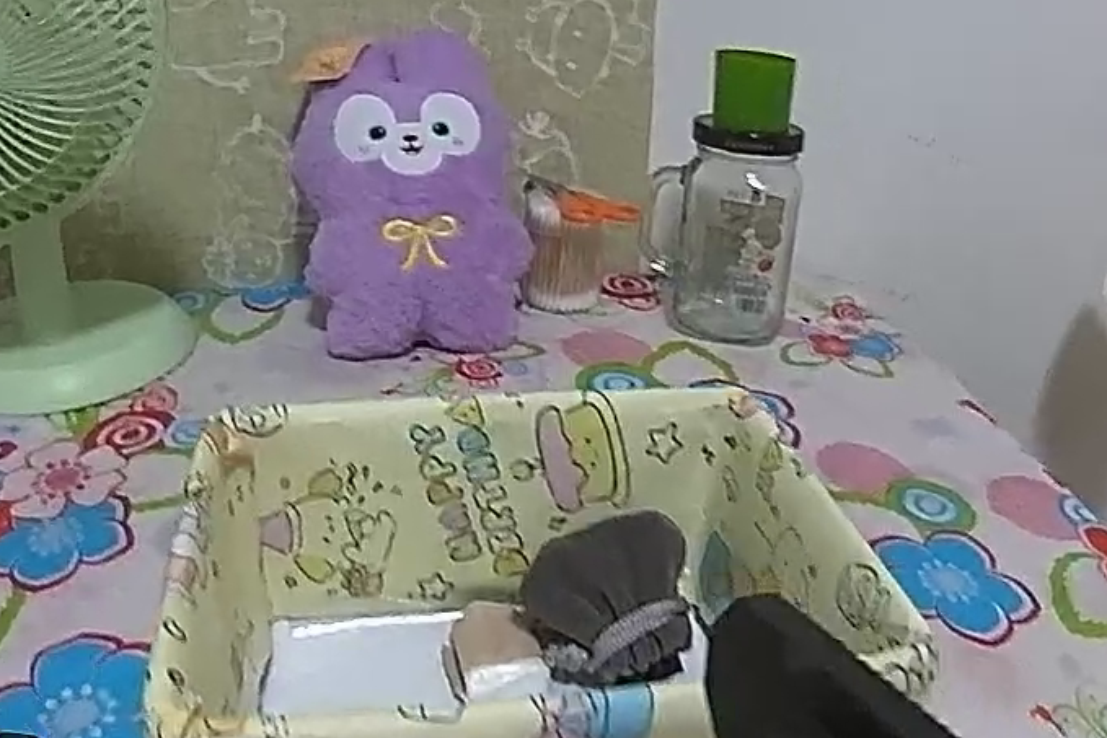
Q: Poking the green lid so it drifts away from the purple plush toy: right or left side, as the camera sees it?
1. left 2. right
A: 1
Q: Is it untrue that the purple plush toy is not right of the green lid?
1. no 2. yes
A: 1
